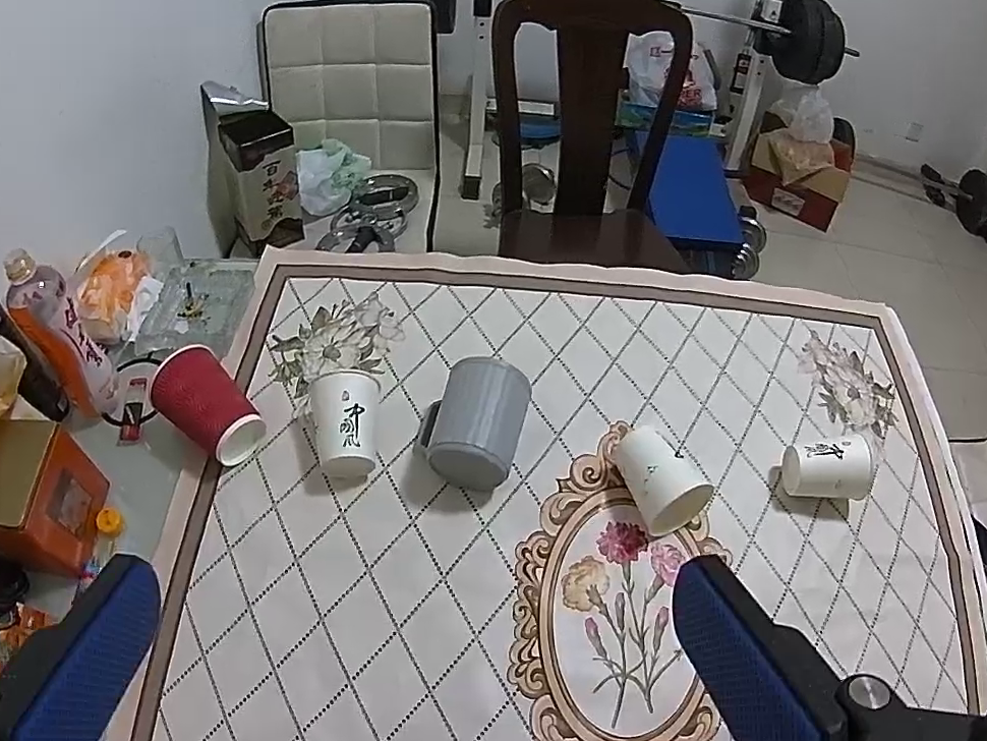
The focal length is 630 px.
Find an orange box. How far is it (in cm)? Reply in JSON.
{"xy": [38, 496], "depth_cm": 48.0}
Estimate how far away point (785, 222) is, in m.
1.988
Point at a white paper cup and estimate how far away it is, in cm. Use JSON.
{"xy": [834, 468], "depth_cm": 52.1}
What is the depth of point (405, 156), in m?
1.432
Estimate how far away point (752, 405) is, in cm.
64.0
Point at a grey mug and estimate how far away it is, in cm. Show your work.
Location: (467, 432)
Opposite edges: (456, 484), (491, 357)
Size in pixels = √((491 - 456)² + (484 - 357)²) = 132 px
Actual size ≈ 12.3 cm
Depth = focal length × actual size / size in pixels = 630 × 12.3 / 132 = 58.7 cm
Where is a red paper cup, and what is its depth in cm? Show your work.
Location: (195, 395)
Opposite edges: (162, 361), (252, 451)
Size in pixels = √((252 - 162)² + (451 - 361)²) = 127 px
Actual size ≈ 13.0 cm
Depth = focal length × actual size / size in pixels = 630 × 13.0 / 127 = 64.5 cm
